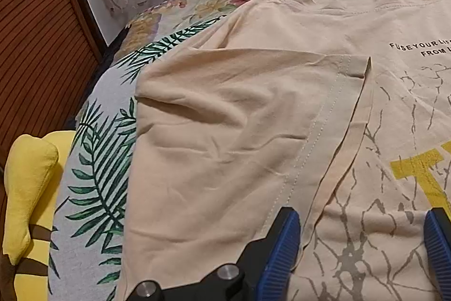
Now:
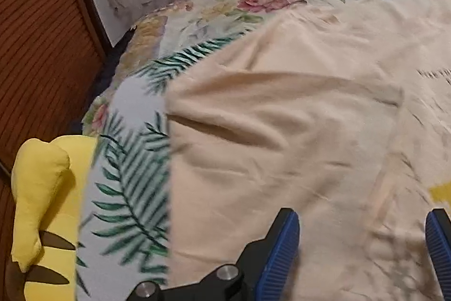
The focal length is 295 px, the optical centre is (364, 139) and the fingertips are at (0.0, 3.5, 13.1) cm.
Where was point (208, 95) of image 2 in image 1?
[174, 75]
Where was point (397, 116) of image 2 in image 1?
[362, 88]
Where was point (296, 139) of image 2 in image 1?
[255, 114]
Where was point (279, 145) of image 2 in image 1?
[237, 121]
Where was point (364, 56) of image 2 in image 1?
[335, 33]
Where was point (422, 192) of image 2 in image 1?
[383, 166]
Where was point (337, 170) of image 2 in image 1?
[291, 143]
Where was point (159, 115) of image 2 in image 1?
[133, 100]
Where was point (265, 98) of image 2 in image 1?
[228, 76]
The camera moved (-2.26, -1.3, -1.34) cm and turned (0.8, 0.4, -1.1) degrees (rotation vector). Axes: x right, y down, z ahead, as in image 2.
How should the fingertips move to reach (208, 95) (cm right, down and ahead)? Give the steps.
Match in image 1: (174, 75)
Lens distortion: too large to triangulate
Estimated depth ~ 18.0 cm
Right of the camera ~ -10.7 cm
Down from the camera ~ -3.0 cm
From the fingertips = (right, down, depth) - fingertips = (-10.7, -3.0, 18.0) - (0.0, 3.5, 13.1) = (-10.7, -6.5, 4.9) cm
Between the fingers? no
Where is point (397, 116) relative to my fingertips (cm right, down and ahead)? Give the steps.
Match in image 1: (362, 88)
Lens distortion: small
Corrected for the turn = (362, 88) rotated by (-0.8, -0.4, 1.1) degrees = (361, 92)
Parallax in x = 361 - 397 = -36 px
Pixels from centre = 361 - 364 = -3 px
Depth = (focal length * move right - pixels from centre * move ahead) / parallax = (295 * (-2.26) - (-3) * (-1.34)) / (-36) = (-666.7 - 4.02) / (-36) = -670.72 / (-36) = 18.6 cm
Right of the camera = (x - centre x) * depth / focal length = (397 - 364) * 18.6 / 295 = 2.1 cm
Down from the camera = (y - centre y) * depth / focal length = (116 - 139) * 18.6 / 295 = -1.5 cm
From the fingertips = (right, down, depth) - fingertips = (2.1, -1.5, 18.6) - (0.0, 3.5, 13.1) = (2.1, -5.0, 5.5) cm
Between the fingers? no
